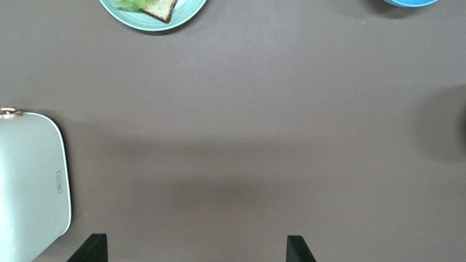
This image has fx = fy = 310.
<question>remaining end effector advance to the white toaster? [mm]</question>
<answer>Roughly 239 mm.</answer>
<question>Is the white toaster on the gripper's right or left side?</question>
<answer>Going by the photo, left.</answer>
